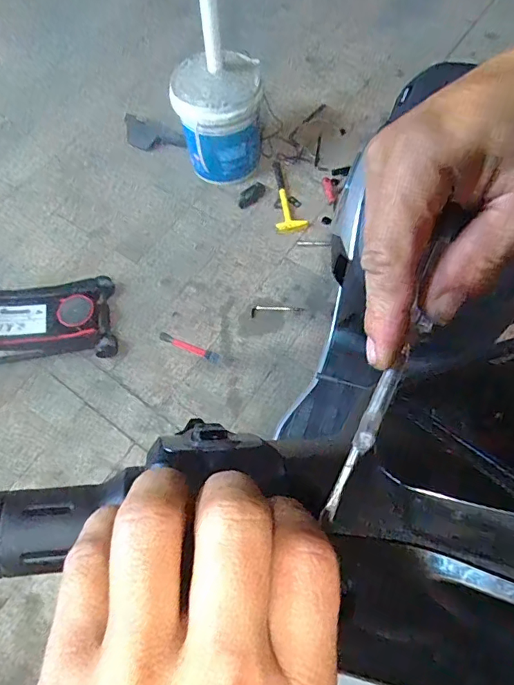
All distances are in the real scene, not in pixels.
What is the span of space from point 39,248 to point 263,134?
2.621ft

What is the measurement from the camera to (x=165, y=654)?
0.398 ft

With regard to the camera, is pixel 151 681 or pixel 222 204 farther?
pixel 222 204

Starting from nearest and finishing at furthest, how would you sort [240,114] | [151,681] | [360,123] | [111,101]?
[151,681] → [240,114] → [360,123] → [111,101]

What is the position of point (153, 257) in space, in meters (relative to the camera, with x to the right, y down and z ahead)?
(-0.323, -0.265, 1.508)

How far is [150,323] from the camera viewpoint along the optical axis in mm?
1409

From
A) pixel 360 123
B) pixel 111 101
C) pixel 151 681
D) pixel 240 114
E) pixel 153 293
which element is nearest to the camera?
pixel 151 681

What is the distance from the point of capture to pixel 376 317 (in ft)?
0.61

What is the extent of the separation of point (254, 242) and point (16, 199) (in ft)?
2.65

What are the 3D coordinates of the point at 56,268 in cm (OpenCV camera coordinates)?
(-62.6, -23.3, 152.1)

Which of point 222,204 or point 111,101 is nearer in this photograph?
point 222,204

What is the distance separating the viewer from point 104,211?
61.72 inches

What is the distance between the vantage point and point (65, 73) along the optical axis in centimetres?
188.2

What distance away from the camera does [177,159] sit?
1634 millimetres

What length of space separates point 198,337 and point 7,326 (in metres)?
0.53

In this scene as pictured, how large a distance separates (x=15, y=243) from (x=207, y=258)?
2.058 ft

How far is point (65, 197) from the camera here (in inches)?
63.09

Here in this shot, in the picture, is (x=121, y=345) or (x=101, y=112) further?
(x=101, y=112)

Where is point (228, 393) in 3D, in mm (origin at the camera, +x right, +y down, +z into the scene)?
(-79, 141, 1335)

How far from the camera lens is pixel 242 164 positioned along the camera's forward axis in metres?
1.52

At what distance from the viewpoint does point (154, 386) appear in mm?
1353

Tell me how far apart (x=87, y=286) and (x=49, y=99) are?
957 mm

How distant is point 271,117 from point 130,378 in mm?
920
